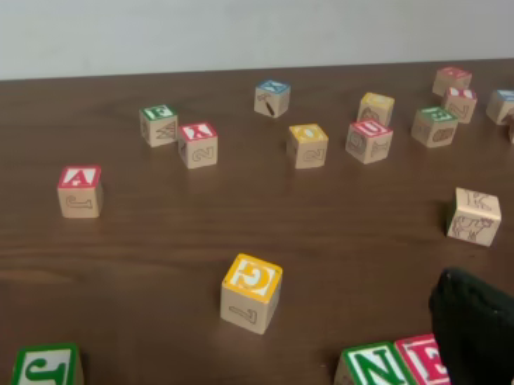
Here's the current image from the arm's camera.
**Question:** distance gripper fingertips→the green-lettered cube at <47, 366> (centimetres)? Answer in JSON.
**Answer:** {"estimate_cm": 17.5}

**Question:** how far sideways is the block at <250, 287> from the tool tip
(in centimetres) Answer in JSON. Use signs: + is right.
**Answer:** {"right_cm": 2.6}

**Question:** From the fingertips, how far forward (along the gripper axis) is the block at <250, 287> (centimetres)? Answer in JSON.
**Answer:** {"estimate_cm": 13.3}

